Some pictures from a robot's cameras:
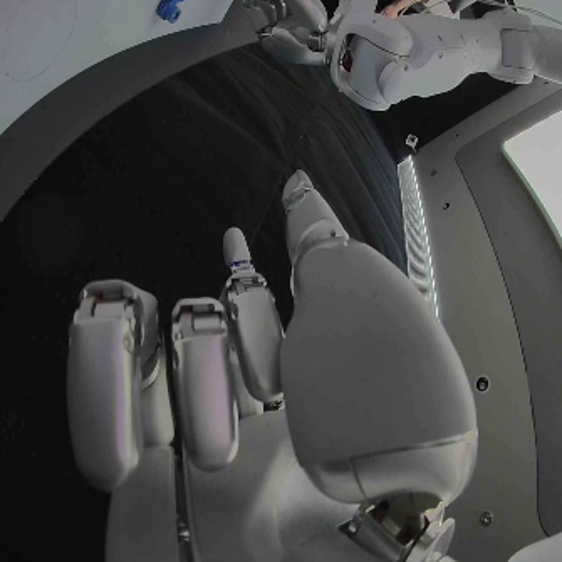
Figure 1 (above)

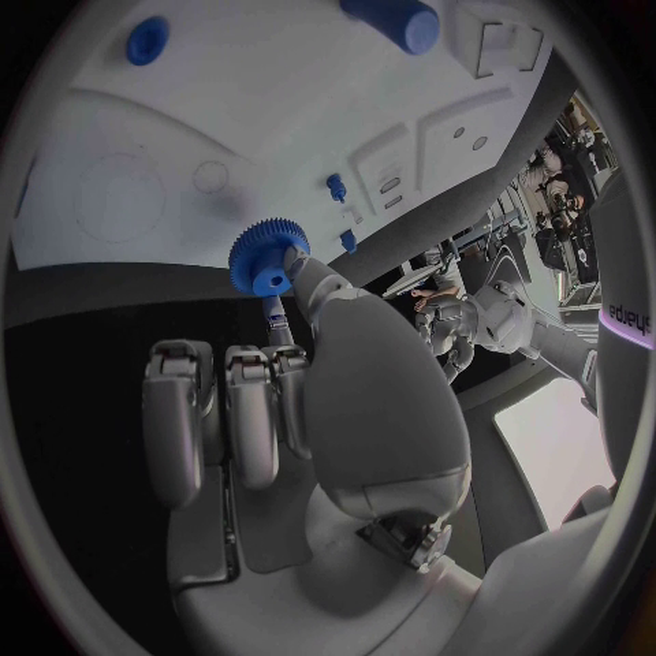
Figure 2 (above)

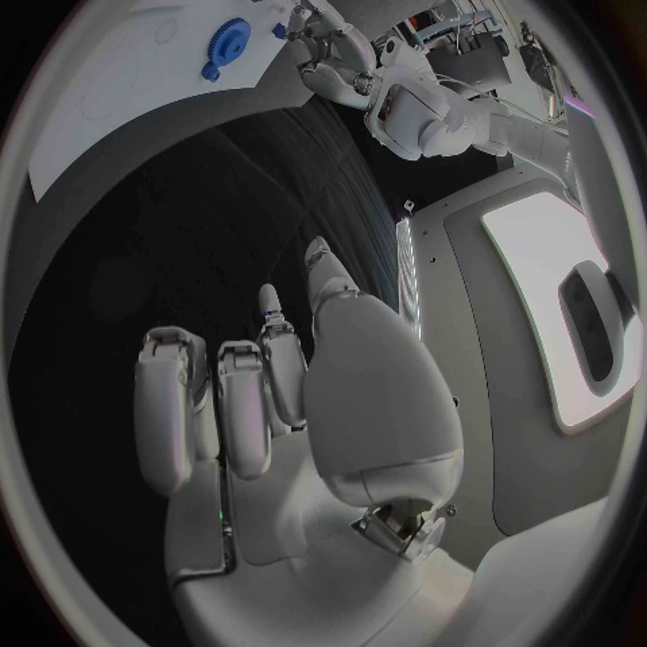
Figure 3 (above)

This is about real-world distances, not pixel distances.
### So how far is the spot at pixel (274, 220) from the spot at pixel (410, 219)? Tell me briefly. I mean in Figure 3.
Looks like 272 cm.

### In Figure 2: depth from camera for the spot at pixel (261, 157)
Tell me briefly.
Around 10 cm.

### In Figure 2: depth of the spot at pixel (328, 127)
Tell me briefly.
Roughly 9 cm.

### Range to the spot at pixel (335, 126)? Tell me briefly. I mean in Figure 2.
It's about 10 cm away.

